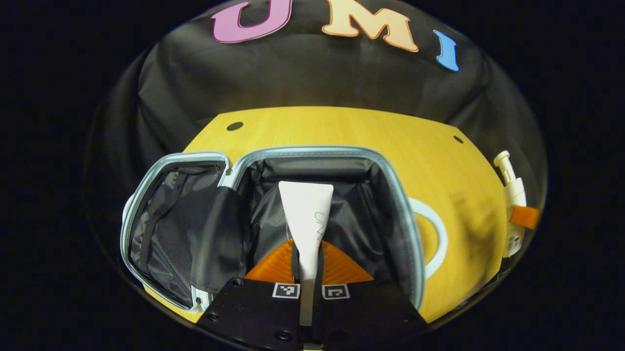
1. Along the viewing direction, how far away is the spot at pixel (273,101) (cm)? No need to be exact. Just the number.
48
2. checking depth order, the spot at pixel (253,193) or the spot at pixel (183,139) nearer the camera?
spot at pixel (253,193)
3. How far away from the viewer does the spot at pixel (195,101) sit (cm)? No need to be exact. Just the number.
42
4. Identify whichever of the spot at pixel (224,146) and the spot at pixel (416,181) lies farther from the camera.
spot at pixel (224,146)
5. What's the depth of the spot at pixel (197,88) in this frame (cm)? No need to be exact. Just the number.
37
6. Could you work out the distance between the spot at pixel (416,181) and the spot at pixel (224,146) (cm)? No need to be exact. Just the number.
48
